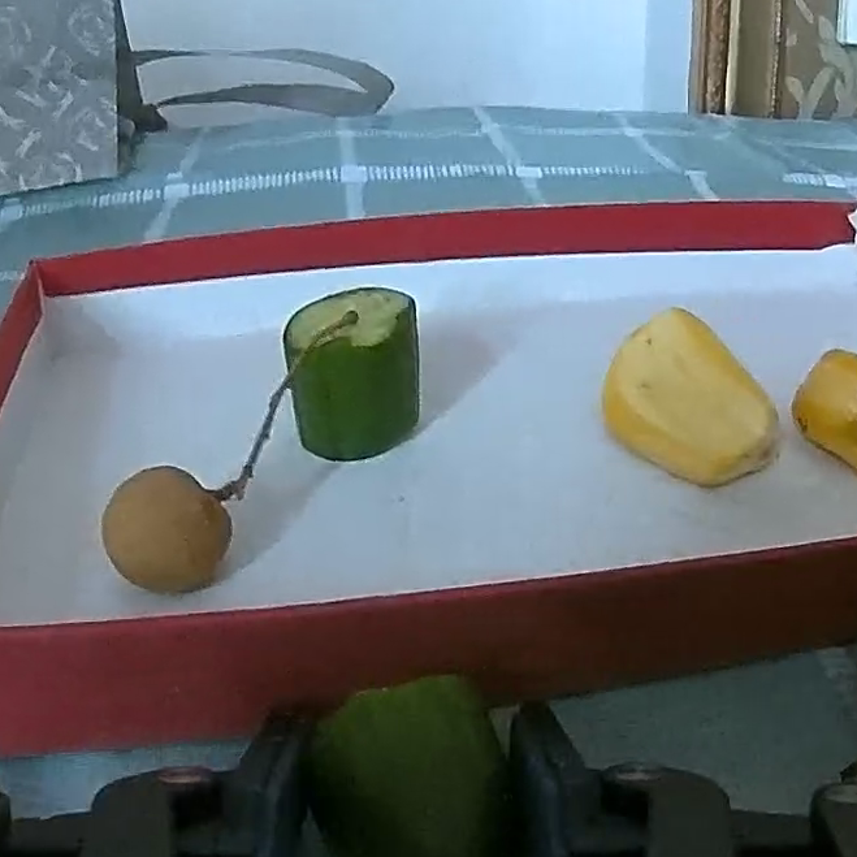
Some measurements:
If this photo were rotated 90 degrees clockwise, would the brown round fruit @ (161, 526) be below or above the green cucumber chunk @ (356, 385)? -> Above
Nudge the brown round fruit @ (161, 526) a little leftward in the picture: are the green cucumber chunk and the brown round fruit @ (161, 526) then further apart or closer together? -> Further apart
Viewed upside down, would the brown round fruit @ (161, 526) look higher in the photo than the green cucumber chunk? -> Yes
